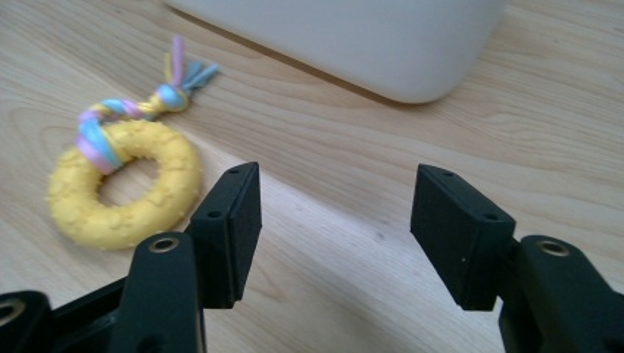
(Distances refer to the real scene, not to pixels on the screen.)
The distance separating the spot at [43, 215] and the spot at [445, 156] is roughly 21.1 cm.
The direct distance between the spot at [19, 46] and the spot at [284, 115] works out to 20.8 cm.
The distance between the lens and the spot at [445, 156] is 17.6 cm.
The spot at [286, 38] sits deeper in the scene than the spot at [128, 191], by 3.2 cm.
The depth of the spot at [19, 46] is 23.2 cm.
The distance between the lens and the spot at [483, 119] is 19.0 cm.
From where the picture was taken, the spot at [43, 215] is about 15.9 cm away.
